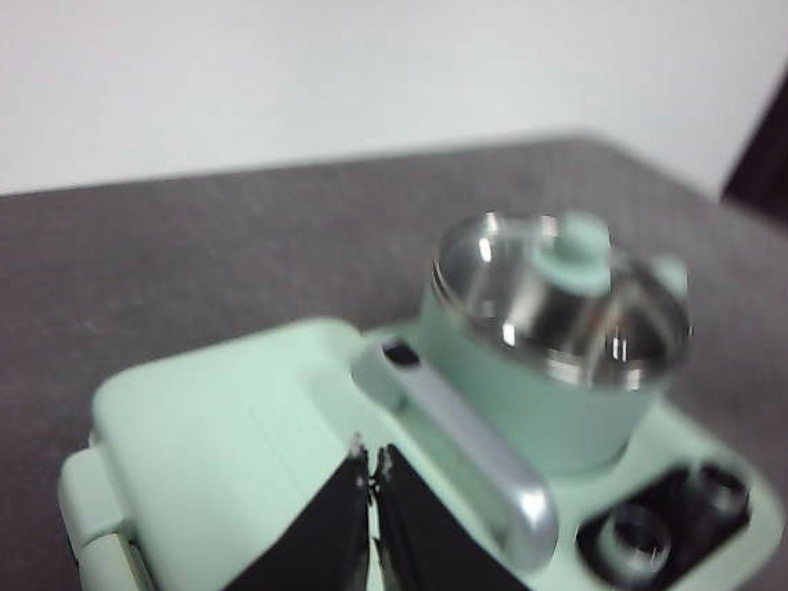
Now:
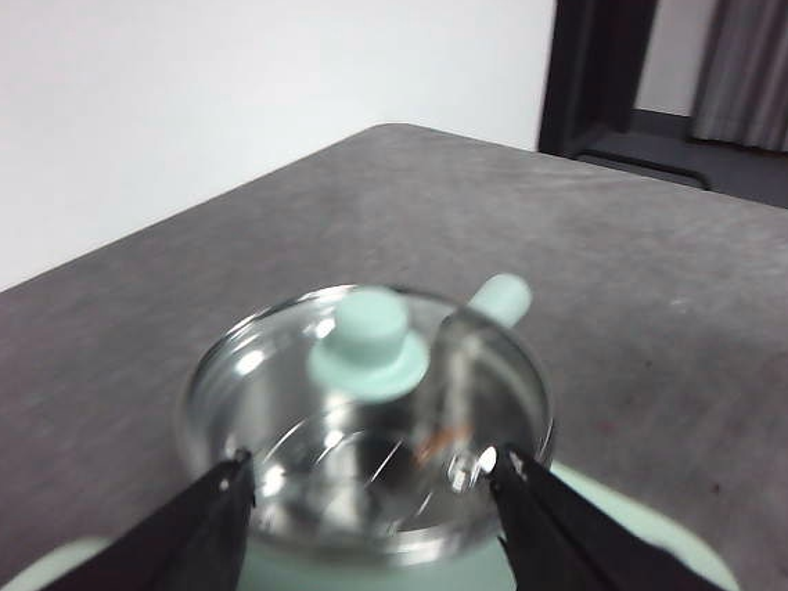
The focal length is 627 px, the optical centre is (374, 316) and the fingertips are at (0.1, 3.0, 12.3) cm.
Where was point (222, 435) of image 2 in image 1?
[453, 284]
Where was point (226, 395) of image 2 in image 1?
[460, 261]
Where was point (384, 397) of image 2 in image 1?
[575, 289]
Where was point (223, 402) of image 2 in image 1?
[460, 264]
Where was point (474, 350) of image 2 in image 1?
[633, 298]
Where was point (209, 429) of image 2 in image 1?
[448, 276]
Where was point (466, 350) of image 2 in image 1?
[625, 296]
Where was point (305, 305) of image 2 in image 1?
[532, 221]
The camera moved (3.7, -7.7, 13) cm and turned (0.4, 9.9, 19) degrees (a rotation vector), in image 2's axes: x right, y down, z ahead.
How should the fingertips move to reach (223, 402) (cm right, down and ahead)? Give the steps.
Match in image 1: (460, 264)
Lens distortion: small
Corrected for the turn = (460, 264) rotated by (-0.4, -9.9, -19) degrees = (332, 261)
Disparity in y = 261 - 402 = -141 px
Pixels from centre = 261 - 316 = -55 px
Depth = (focal length * move down - pixels from centre * move ahead) / disparity = (627 * (-7.7) - (-55) * 13) / (-141) = (-4827.9 - (-715)) / (-141) = -4112.9 / (-141) = 29.2 cm
Right of the camera = (x - centre x) * depth / focal length = (223 - 374) * 29.2 / 627 = -7.0 cm
Down from the camera = (y - centre y) * depth / focal length = (402 - 316) * 29.2 / 627 = 4.0 cm
Offset = (right, down, depth) - fingertips = (-7.0, 4.0, 29.2) - (0.1, 3.0, 12.3) = (-7.1, 1.0, 16.9) cm
Between the fingers? no
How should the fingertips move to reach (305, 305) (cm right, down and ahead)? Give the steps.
Match in image 1: (532, 221)
Lens distortion: small
Corrected for the turn = (532, 221) rotated by (-0.4, -9.9, -19) degrees = (385, 200)
Disparity in y = 200 - 305 = -105 px
Pixels from centre = 200 - 316 = -116 px
Depth = (focal length * move down - pixels from centre * move ahead) / disparity = (627 * (-7.7) - (-116) * 13) / (-105) = (-4827.9 - (-1508)) / (-105) = -3319.9 / (-105) = 31.6 cm
Right of the camera = (x - centre x) * depth / focal length = (305 - 374) * 31.6 / 627 = -3.5 cm
Down from the camera = (y - centre y) * depth / focal length = (305 - 316) * 31.6 / 627 = -0.6 cm
Offset = (right, down, depth) - fingertips = (-3.5, -0.6, 31.6) - (0.1, 3.0, 12.3) = (-3.6, -3.6, 19.3) cm
Between the fingers? no
